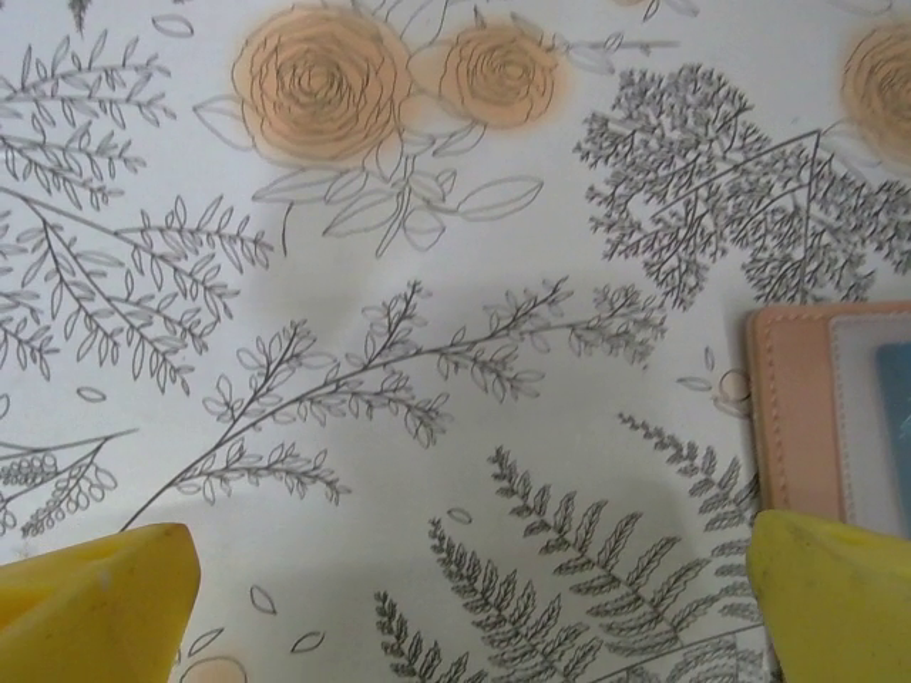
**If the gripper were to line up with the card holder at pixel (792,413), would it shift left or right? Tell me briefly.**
Easy: right.

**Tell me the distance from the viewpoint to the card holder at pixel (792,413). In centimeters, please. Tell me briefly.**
Around 12.3 centimeters.

